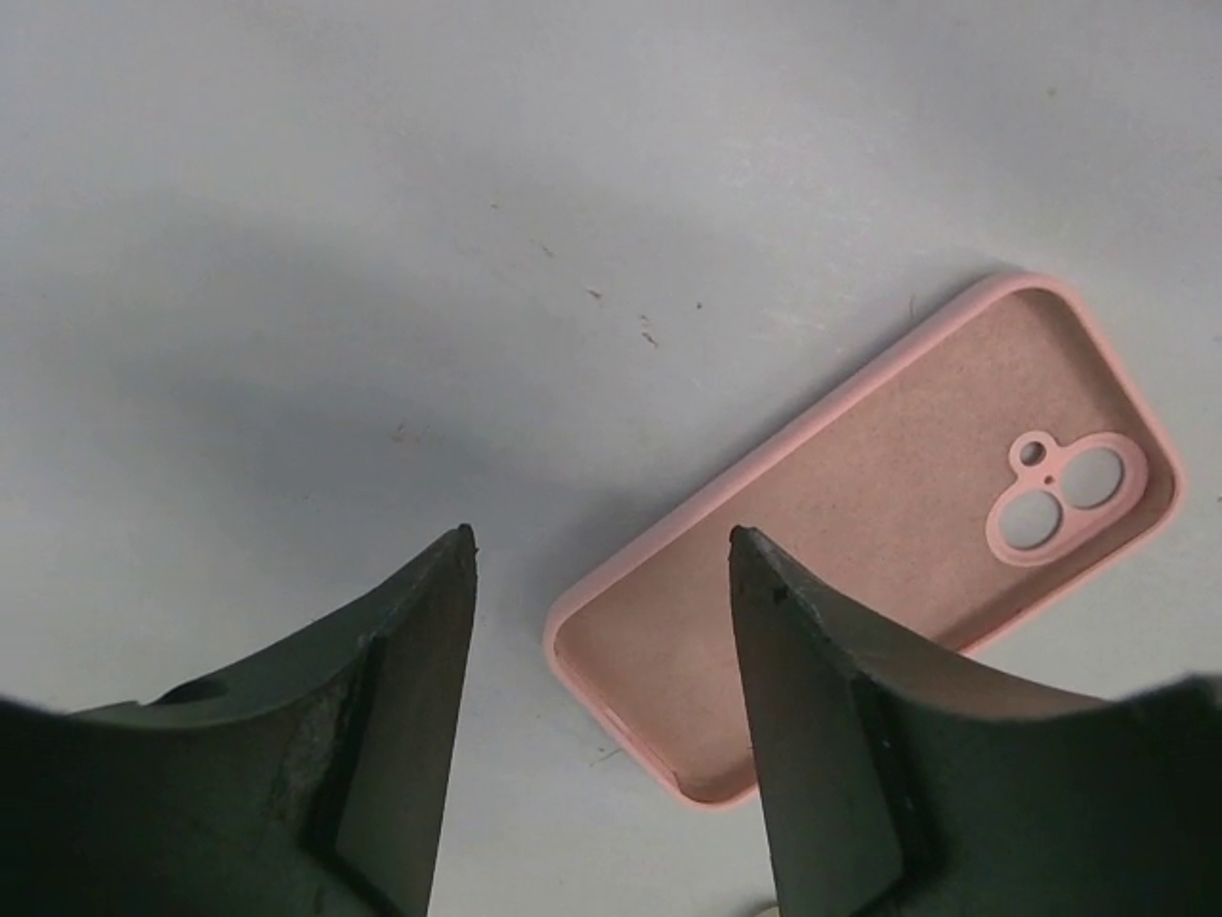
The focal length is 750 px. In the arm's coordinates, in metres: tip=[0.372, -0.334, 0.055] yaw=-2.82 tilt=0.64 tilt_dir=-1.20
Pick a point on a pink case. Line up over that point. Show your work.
Pink case: pixel (884, 488)
Going straight down, the gripper lands at: (616, 495)
Offset right in the picture ~ 0.065 m
Offset up in the picture ~ 0.003 m
Picture right, in the arm's axes = (cos(yaw), sin(yaw)) = (cos(-2.82), sin(-2.82)) = (-0.949, -0.316)
Picture up, in the arm's axes = (-sin(yaw), cos(yaw)) = (0.316, -0.949)
Move = offset right * picture right + offset up * picture up = 0.065 * (-0.949, -0.316) + 0.003 * (0.316, -0.949) = (-0.061, -0.023) m
Target = tip + move = (0.372, -0.334) + (-0.061, -0.023) = (0.311, -0.357) m
Distance to move = sqrt((-0.061)**2 + (-0.023)**2) = 0.065 m
Lined up already (within 0.02 m)? 0.065 >= 0.02, so no
